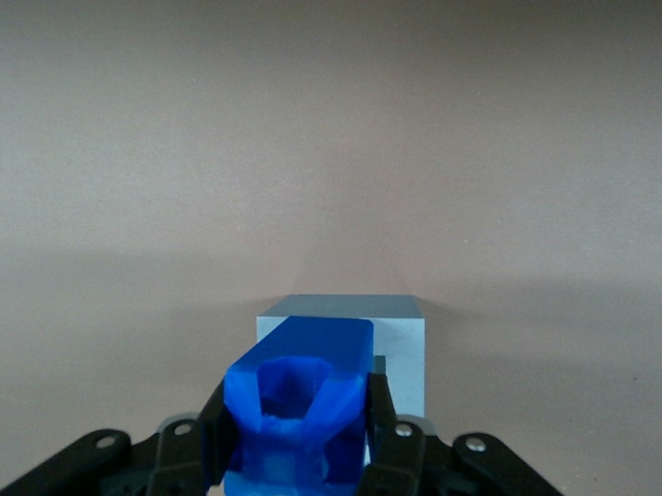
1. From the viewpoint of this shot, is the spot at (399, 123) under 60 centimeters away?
yes
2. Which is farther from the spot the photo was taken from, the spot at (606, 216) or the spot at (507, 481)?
the spot at (606, 216)
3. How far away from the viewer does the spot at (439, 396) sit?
around 28.8 centimeters
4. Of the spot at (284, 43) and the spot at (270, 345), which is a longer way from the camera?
the spot at (284, 43)
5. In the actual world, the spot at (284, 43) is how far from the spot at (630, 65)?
around 23.7 centimeters
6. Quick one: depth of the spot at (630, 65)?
around 26.6 centimeters
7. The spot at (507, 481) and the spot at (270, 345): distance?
around 9.4 centimeters
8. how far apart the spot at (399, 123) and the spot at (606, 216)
around 15.7 centimeters
